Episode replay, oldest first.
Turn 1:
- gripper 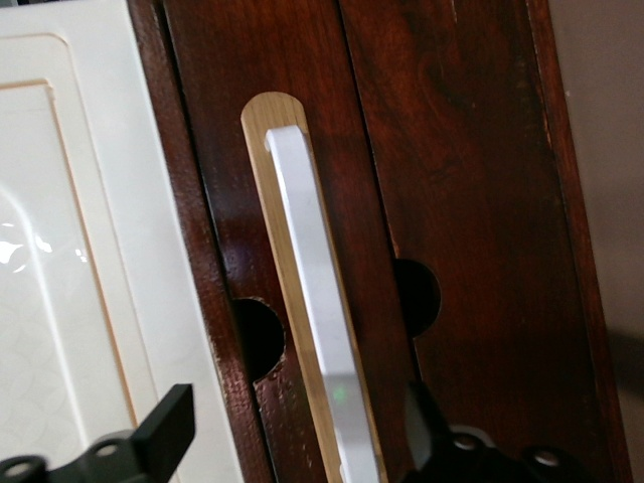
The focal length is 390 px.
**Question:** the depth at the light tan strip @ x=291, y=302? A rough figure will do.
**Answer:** ~181 millimetres

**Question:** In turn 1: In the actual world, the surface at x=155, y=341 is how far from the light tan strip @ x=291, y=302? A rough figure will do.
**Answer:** ~64 millimetres

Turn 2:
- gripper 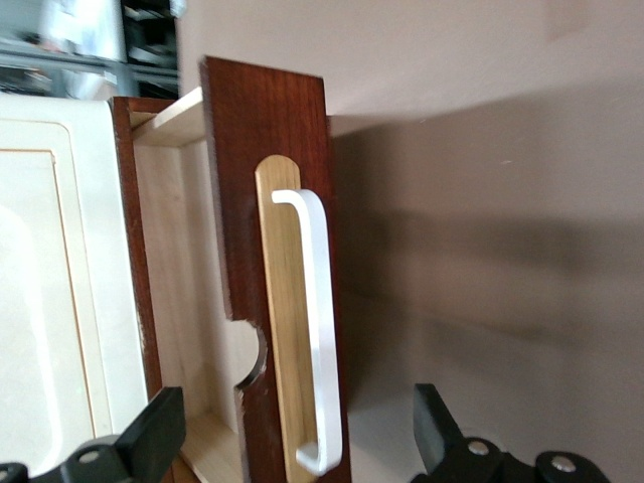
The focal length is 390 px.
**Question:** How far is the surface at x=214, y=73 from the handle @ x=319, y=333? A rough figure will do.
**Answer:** ~147 millimetres

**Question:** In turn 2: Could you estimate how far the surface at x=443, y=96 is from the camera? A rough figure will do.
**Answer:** ~300 millimetres

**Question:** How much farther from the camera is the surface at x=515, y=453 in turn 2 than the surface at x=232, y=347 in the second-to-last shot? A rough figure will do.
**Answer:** 109 millimetres

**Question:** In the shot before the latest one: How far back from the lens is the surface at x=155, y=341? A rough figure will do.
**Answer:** ~176 millimetres

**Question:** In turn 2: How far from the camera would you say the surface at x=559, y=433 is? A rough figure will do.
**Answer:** ~262 millimetres

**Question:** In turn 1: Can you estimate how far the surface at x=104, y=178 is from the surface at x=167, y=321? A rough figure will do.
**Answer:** ~69 millimetres

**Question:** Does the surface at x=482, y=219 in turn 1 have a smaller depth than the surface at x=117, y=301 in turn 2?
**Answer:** Yes

